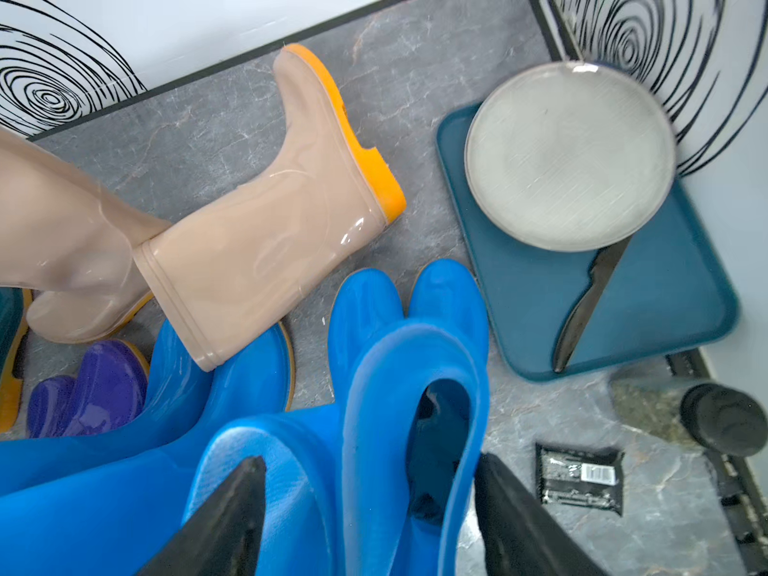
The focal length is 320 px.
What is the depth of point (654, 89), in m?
0.339
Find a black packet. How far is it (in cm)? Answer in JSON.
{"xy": [578, 476], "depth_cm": 30.3}
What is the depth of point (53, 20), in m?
0.428
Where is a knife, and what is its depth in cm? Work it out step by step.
Pixel: (607, 258)
Endpoints: (552, 367), (615, 242)
Size in the image = sqrt((615 - 552)^2 + (367 - 242)^2) = 140 px
Physical size ≈ 14.0 cm
Distance from the camera = focal length * physical size / size in the image = 320 * 14.0 / 140 = 32.0 cm
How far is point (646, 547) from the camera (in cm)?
29.2
